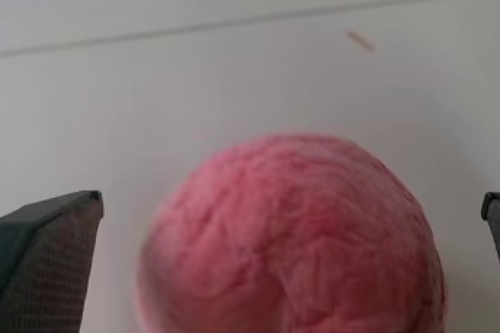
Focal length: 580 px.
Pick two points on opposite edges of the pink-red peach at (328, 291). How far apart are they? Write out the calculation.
Actual size ≈ 5.2 cm
Endpoints: (149, 233), (443, 329)
Apparent size = sqrt((443 - 149)^2 + (329 - 233)^2) = 309 px
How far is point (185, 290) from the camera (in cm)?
9.0
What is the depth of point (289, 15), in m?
0.203
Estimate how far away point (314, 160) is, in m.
0.092
